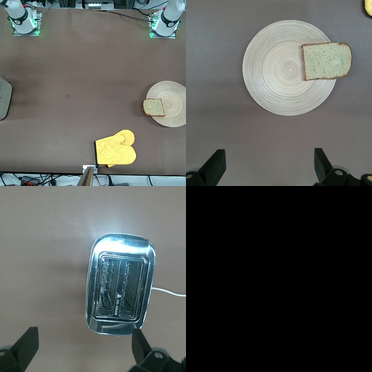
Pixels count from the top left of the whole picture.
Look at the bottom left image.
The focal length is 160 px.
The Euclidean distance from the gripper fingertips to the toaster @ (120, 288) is 0.23 metres.
